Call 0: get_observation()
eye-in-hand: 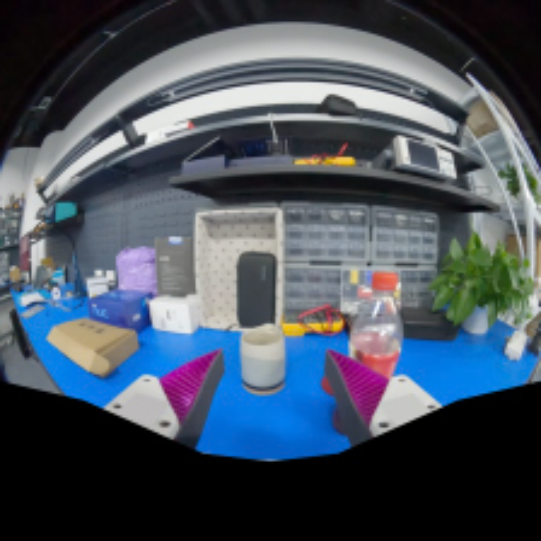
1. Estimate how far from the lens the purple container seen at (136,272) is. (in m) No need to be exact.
0.63 meters
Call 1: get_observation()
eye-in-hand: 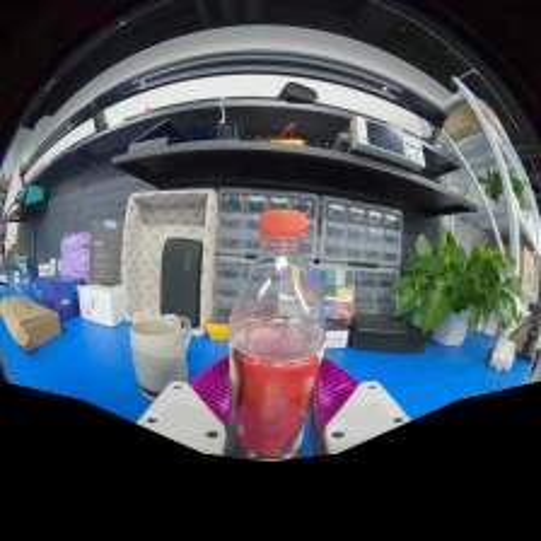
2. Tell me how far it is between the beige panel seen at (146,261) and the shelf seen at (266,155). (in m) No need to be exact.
0.44 meters
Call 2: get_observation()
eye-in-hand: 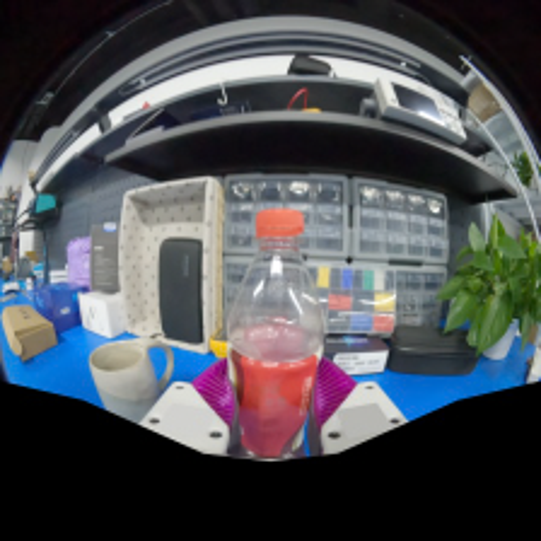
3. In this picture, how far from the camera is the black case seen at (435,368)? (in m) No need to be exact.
0.26 meters
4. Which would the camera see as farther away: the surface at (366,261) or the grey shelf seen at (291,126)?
the surface at (366,261)
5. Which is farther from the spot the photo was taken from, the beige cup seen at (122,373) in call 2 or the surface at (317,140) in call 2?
the surface at (317,140) in call 2
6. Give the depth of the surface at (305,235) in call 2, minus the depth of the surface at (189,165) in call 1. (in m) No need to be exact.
-0.07 meters
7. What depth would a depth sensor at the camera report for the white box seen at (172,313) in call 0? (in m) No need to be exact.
0.56 meters
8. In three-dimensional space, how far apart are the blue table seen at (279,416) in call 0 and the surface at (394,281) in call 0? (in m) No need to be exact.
0.26 meters
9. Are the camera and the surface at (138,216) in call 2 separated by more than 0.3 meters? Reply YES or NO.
YES
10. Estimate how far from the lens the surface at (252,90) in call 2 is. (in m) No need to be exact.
0.42 meters
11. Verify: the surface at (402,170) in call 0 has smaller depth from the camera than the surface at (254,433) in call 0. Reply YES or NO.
NO
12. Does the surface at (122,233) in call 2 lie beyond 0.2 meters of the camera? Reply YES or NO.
YES
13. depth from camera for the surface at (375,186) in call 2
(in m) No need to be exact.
0.40 meters
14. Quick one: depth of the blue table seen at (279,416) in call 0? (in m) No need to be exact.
0.27 meters
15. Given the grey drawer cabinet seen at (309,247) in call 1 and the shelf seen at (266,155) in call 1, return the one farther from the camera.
the grey drawer cabinet
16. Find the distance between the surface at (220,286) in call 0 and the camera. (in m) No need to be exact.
0.67 meters
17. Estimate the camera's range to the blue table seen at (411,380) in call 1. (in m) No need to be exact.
0.29 meters
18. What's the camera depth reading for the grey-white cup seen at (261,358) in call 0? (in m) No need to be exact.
0.31 meters
